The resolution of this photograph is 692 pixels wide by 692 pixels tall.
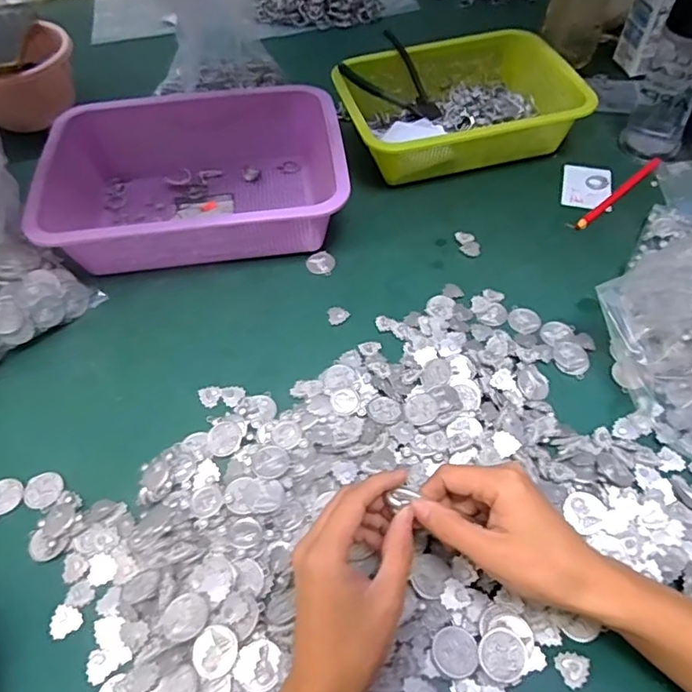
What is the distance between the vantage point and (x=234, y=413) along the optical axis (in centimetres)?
46.9

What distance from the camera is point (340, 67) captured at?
0.667 metres

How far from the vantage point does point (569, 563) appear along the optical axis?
1.025 feet

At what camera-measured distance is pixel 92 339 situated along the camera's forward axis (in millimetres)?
536

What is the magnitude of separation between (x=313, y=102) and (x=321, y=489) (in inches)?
17.64

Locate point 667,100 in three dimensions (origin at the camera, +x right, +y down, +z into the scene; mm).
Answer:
(379, -290, 661)

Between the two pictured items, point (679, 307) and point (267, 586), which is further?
point (679, 307)

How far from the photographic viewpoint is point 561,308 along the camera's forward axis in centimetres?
54.0

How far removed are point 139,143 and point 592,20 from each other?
0.598 meters

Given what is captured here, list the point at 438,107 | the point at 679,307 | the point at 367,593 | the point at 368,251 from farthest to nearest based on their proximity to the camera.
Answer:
the point at 438,107 > the point at 368,251 > the point at 679,307 > the point at 367,593

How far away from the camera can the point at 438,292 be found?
1.800 feet

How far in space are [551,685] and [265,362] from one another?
0.324 meters

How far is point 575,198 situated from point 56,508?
595 millimetres

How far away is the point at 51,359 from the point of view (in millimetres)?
524

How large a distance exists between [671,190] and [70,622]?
2.315 feet

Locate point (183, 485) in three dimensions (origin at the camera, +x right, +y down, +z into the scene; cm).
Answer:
(-12.6, 10.8, 43.7)

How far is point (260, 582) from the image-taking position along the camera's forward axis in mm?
382

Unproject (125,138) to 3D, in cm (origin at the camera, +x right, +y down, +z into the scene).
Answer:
(-25.7, -24.2, 65.7)

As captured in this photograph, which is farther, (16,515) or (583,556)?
(16,515)

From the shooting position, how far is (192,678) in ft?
1.137

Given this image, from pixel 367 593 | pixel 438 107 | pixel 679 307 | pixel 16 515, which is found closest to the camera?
pixel 367 593

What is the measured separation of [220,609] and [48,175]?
1.434 feet

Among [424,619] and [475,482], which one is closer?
[475,482]
